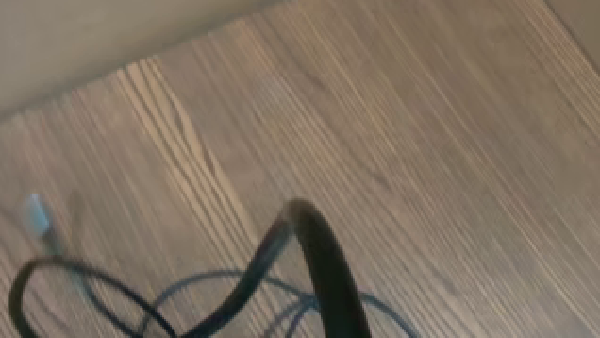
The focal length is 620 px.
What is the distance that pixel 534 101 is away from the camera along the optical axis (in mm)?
588

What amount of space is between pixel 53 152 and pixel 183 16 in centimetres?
16.2

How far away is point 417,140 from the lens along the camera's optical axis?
22.24 inches

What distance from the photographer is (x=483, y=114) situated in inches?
22.80

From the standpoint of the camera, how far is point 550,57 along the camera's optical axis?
1.996 ft

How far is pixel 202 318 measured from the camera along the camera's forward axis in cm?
49.5

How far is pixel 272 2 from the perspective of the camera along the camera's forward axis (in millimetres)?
619

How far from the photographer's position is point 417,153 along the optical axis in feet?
1.836

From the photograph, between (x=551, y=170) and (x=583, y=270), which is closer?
(x=583, y=270)

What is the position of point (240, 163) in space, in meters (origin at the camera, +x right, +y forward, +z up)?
(-0.050, 0.548, 0.004)

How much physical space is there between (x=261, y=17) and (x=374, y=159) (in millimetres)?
176

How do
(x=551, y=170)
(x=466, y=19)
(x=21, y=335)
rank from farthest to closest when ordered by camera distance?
(x=466, y=19), (x=551, y=170), (x=21, y=335)

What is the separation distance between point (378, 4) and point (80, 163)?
31.5cm

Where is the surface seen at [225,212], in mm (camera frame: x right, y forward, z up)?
(-62, 530, -38)

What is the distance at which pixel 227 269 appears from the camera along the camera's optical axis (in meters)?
0.511

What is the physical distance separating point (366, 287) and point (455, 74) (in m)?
0.230

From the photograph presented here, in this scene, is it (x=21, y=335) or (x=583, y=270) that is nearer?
(x=21, y=335)

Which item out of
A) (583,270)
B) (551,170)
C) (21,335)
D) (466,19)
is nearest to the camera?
(21,335)

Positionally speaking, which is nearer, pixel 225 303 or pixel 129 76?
pixel 225 303

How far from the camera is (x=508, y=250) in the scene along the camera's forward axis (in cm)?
52.7

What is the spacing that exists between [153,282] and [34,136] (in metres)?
0.163

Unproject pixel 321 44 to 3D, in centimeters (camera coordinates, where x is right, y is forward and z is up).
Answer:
(2.2, 59.9, 11.7)

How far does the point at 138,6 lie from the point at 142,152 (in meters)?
0.119
